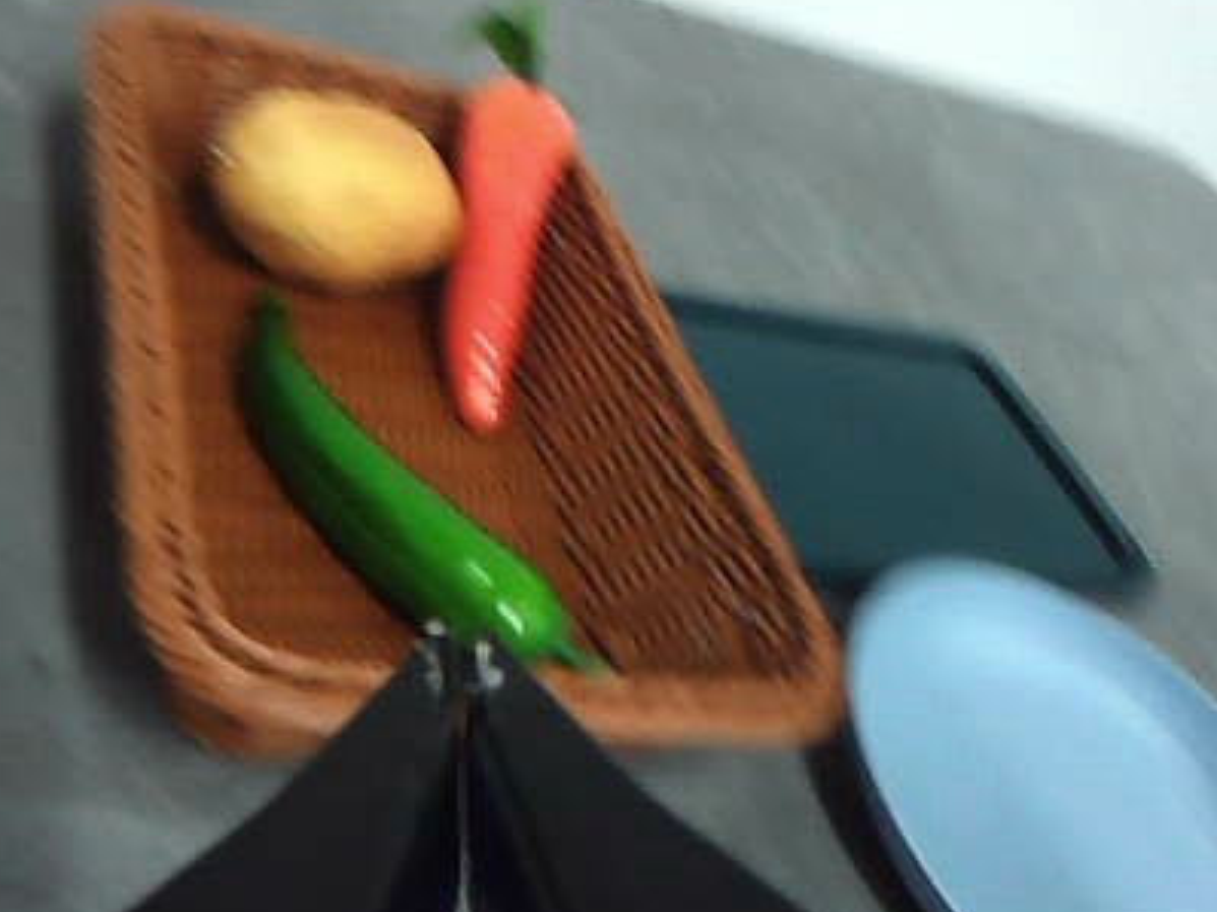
Dragging the brown wicker basket at <169, 550> to the right in the image: toward the centre or away from the centre?
toward the centre
If something struck the yellow-orange oval fruit at <333, 187> on its right as seen in the photo, would the yellow-orange oval fruit at <333, 187> move toward the middle or the edge of the frame?
the edge
When the brown wicker basket at <169, 550> is dragged toward the photo's centre, which side of it leads, right or left?
right
Suppose I mirror this picture across its vertical axis. Would the pepper at <388, 507> then appear on the left or right?
right
